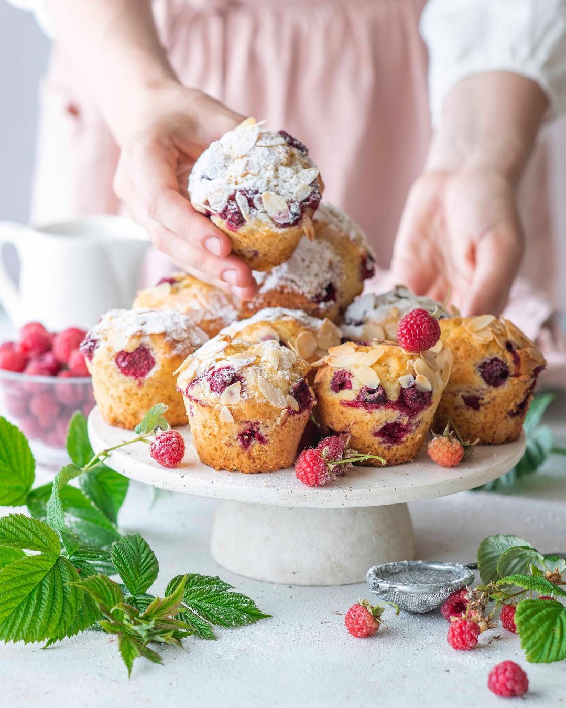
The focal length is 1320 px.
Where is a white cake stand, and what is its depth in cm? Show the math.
Position in the image: (307, 514)
Edge pixels: (109, 464), (505, 471)
Span in pixels = sqrt((505 - 109)^2 + (471 - 464)^2) = 396 px
Physical span: about 21.5 cm
Depth = focal length * physical span / span in pixels = 1320 * 21.5 / 396 = 71.7 cm
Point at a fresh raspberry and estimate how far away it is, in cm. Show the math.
Position in the image: (418, 331)
Edge pixels: (402, 347), (432, 317)
Span in pixels = sqrt((432 - 402)^2 + (347 - 317)^2) = 42 px
Physical span: about 2.2 cm
Depth = focal length * physical span / span in pixels = 1320 * 2.2 / 42 = 69.1 cm
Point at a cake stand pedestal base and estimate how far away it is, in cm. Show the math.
Position in the image: (309, 541)
Edge pixels: (210, 542), (413, 539)
Span in pixels = sqrt((413 - 210)^2 + (542 - 539)^2) = 203 px
Physical span: about 11.0 cm
Depth = focal length * physical span / span in pixels = 1320 * 11.0 / 203 = 71.5 cm
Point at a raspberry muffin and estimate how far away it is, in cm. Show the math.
Position in the image: (258, 192)
Edge pixels: (232, 131), (286, 260)
Span in pixels = sqrt((286 - 232)^2 + (260 - 131)^2) = 140 px
Physical span: about 7.4 cm
Depth = focal length * physical span / span in pixels = 1320 * 7.4 / 140 = 69.8 cm
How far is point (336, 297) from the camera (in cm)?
76.4
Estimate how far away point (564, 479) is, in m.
0.878
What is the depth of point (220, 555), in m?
0.743
